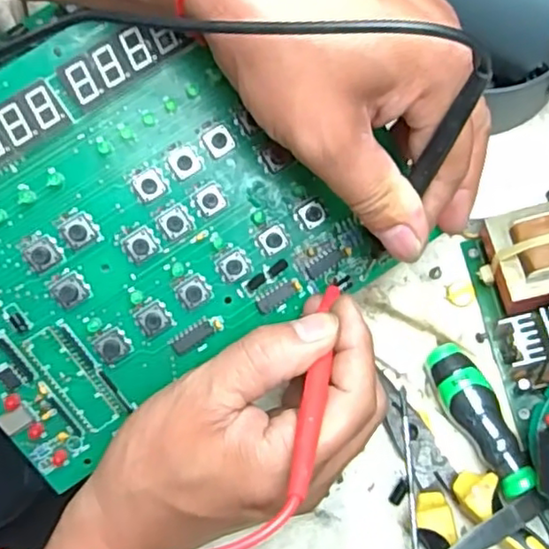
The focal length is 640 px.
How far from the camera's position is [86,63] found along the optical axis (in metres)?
0.27

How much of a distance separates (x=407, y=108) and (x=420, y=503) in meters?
0.17

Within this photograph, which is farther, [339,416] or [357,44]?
[339,416]

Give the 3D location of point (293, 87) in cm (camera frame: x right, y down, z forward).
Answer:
(0.7, -6.1, 21.7)

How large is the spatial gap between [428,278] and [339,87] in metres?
0.15

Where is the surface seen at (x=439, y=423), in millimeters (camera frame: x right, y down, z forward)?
(81, 74, 305)

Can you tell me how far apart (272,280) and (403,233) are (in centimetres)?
7.3

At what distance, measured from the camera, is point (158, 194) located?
28.7cm

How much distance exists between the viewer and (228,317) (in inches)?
11.71

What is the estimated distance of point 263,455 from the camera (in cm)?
23.3

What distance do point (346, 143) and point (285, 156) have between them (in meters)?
0.07

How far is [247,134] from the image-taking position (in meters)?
0.29

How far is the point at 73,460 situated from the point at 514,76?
11.45 inches

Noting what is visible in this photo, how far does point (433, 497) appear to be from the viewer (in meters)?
0.28

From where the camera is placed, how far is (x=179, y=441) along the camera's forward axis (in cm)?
24.3

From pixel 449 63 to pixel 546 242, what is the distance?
123mm

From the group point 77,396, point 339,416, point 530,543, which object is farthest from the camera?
point 77,396

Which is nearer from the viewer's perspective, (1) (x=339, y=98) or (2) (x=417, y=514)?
(1) (x=339, y=98)

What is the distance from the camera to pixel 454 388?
295 millimetres

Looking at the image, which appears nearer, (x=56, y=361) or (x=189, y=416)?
(x=189, y=416)

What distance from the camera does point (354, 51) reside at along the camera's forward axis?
21.1cm

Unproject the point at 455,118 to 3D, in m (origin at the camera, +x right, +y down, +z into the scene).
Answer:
(0.063, -0.053, 0.220)

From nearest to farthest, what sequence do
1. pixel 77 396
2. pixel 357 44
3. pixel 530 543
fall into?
pixel 357 44
pixel 530 543
pixel 77 396
